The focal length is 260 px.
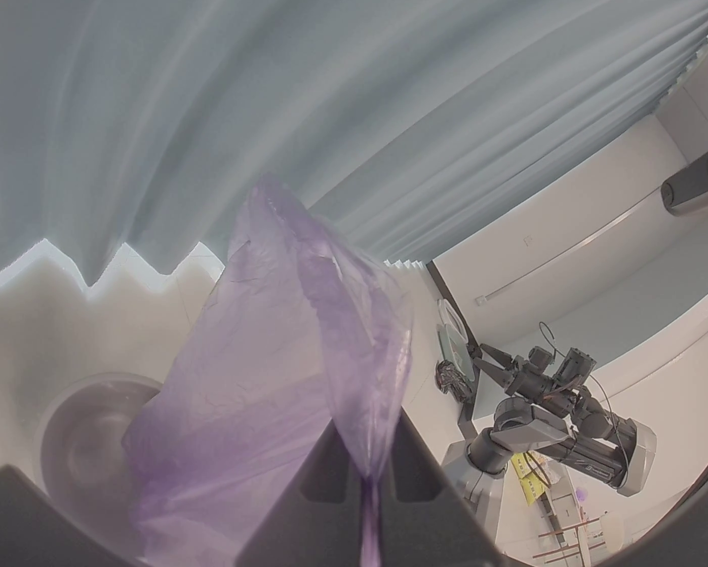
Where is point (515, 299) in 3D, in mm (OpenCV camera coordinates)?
(1445, 158, 2118)

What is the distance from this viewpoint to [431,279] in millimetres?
2402

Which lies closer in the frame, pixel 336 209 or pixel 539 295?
pixel 336 209

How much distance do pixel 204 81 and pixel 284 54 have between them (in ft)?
0.370

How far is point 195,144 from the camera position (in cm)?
35.1

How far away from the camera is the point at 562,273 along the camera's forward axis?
1.888 meters

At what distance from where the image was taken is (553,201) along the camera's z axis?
1.811 meters

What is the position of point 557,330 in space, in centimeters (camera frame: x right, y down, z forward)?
(170.4, 42.4, 184.3)

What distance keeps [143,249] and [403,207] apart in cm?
83.5

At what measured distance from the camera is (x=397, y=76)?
39.0cm

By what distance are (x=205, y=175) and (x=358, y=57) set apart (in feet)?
0.981

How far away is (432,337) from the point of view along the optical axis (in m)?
1.765

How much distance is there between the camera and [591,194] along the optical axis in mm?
1629

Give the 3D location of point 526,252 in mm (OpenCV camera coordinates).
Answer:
(1505, -253, 2011)

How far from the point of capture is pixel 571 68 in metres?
0.443

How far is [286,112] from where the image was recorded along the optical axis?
12.42 inches

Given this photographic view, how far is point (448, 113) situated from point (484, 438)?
739mm

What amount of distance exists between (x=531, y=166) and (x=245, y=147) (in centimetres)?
140.9

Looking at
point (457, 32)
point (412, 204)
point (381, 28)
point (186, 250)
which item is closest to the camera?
point (381, 28)

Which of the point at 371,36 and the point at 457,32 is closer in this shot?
the point at 371,36

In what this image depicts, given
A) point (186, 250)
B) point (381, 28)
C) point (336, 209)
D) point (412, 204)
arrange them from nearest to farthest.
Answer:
point (381, 28), point (186, 250), point (336, 209), point (412, 204)

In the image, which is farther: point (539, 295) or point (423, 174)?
point (539, 295)

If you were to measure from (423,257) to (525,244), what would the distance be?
0.946 m
